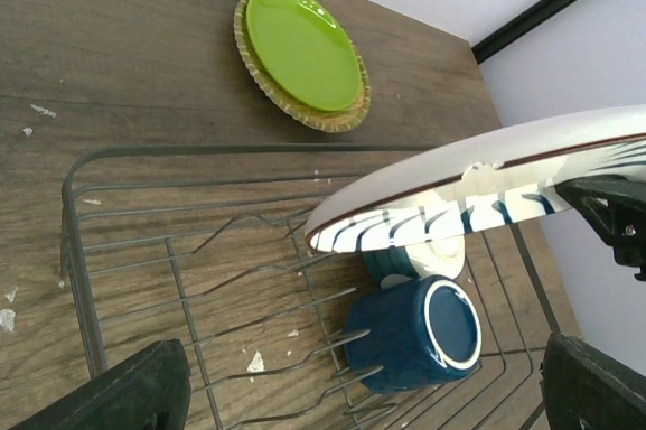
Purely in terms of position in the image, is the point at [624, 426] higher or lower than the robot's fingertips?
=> Lower
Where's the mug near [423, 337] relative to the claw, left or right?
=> Right
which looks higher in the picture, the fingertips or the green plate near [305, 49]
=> The green plate near [305, 49]
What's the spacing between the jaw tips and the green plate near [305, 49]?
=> 44.5 centimetres
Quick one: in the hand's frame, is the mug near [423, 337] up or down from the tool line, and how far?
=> Down by 15.3 centimetres
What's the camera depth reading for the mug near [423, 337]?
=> 32.2 centimetres
